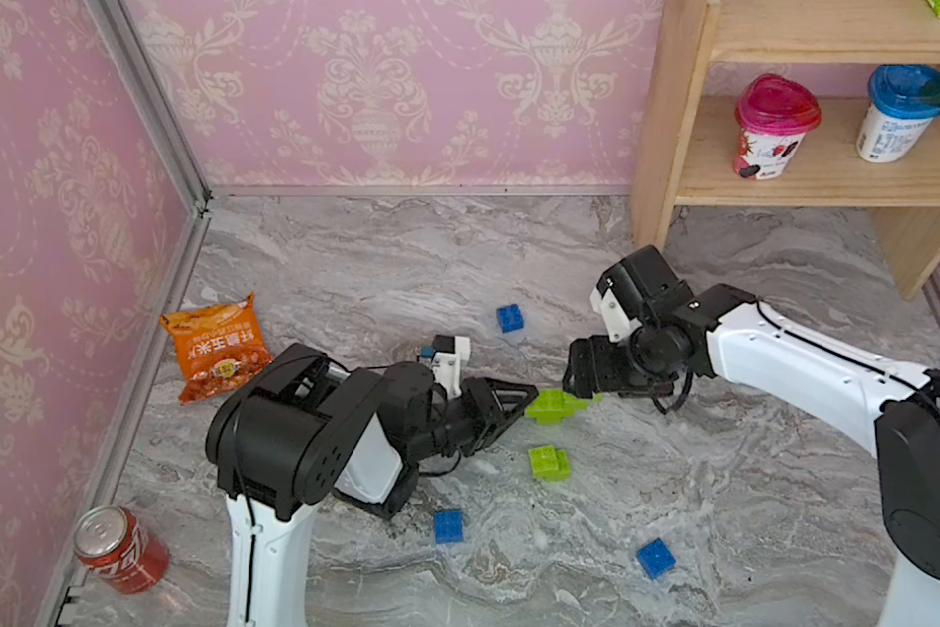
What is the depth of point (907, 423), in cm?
48.7
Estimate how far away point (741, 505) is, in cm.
89.9
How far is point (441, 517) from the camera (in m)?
0.88
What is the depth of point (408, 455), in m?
0.81
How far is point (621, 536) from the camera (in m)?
0.87
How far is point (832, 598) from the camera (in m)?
0.83
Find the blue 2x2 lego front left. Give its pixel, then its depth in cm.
(451, 528), 86.2 cm
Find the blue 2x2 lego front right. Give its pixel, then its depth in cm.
(655, 559), 83.8 cm
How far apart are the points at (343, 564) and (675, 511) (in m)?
0.40
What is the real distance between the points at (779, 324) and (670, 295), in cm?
13.6
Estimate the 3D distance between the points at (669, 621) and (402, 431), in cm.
36.2
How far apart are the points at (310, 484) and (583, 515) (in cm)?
43.7
